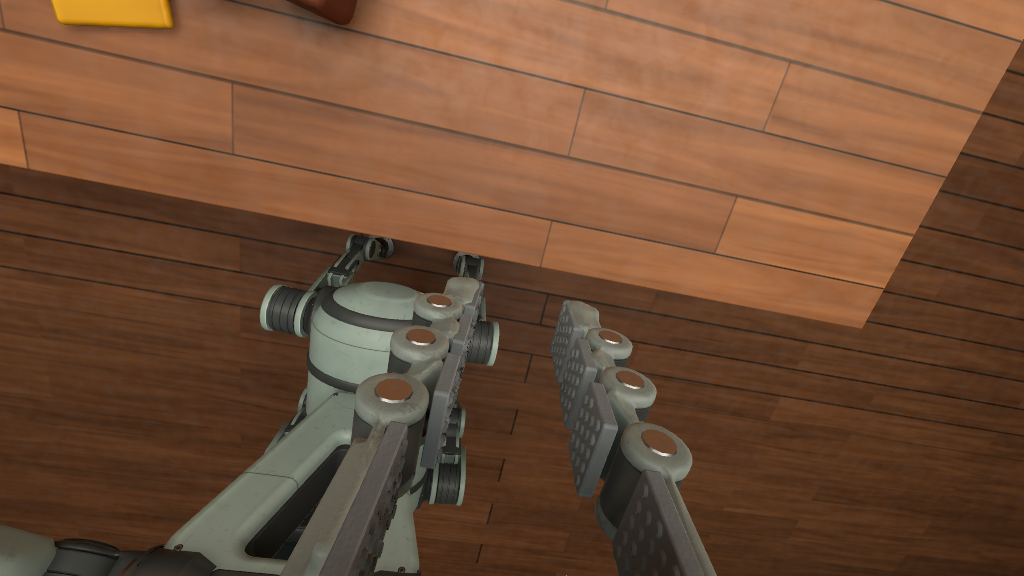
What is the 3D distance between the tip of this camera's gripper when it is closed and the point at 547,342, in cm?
141.9

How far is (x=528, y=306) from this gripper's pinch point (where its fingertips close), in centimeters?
135.0

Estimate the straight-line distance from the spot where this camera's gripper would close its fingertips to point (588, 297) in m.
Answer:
1.372

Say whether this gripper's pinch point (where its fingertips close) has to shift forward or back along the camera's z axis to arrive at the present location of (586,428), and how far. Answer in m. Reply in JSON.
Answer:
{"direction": "back", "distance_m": 0.042}

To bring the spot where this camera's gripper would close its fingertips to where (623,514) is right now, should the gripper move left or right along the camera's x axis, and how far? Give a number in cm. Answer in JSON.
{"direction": "right", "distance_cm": 2.2}

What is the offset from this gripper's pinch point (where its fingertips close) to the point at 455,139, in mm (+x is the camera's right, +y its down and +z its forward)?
(-78, -219, 441)

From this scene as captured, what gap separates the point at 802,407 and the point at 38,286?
8.901 feet

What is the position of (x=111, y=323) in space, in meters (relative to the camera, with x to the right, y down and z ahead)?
(-1.329, 0.118, 1.445)

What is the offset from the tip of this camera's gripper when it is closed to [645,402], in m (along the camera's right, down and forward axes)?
(0.032, 0.011, -0.038)

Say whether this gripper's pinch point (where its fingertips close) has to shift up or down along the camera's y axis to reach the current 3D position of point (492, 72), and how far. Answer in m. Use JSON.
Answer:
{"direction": "up", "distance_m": 0.296}

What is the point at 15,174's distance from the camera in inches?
49.72

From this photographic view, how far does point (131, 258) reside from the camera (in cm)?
136.9

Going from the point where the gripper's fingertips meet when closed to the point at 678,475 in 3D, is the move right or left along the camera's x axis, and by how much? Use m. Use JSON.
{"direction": "right", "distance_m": 0.032}

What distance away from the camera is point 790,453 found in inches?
70.77

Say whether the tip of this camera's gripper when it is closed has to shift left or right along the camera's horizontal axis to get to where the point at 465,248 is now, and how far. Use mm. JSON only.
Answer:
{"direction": "left", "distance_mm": 71}

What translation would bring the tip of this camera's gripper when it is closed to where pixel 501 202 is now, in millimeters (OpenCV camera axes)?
(-17, -140, 475)

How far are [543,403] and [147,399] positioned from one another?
4.675 feet

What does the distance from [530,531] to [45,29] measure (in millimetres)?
2034

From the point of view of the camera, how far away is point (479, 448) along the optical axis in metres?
1.709

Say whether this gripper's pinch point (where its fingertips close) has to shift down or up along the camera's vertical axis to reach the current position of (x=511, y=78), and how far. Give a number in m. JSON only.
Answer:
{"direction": "up", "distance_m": 0.290}
